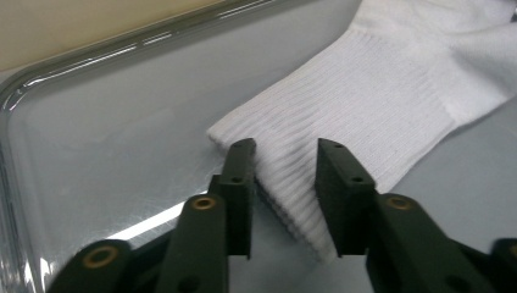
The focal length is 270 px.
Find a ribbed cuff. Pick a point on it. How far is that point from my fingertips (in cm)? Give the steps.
Where the fingertips would meet: pixel (281, 164), depth ≈ 11.4 cm
Ribbed cuff: pixel (366, 115), depth ≈ 12.5 cm
Forward = object depth − fingertip depth = 12.5 − 11.4 = 1.1 cm
Right of the fingertips ≈ 4.1 cm
Down from the fingertips ≈ -2.2 cm
Total distance = √(forward² + right² + down²) = √(1.1² + 4.1² + (-2.2)²) = 4.8 cm
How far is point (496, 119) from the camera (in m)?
0.13
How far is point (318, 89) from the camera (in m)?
0.12
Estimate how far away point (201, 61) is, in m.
0.14
